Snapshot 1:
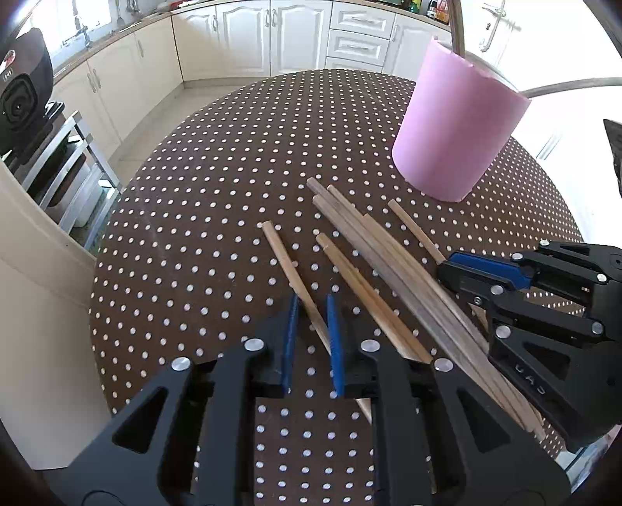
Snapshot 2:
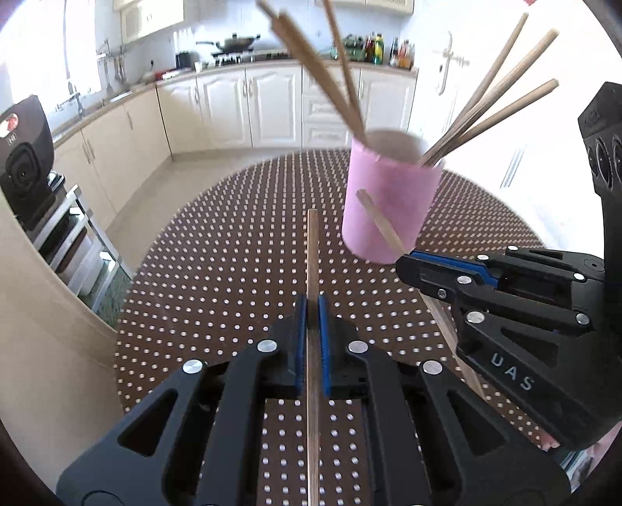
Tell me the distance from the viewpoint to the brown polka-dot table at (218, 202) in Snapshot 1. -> Around 16.2 cm
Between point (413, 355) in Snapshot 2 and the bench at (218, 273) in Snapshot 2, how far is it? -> Around 18.8 cm
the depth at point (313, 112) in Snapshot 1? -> Around 22.5 cm
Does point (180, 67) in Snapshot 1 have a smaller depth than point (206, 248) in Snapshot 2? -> No
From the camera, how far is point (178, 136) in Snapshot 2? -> Around 170.5 cm
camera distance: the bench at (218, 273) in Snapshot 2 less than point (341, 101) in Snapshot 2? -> No
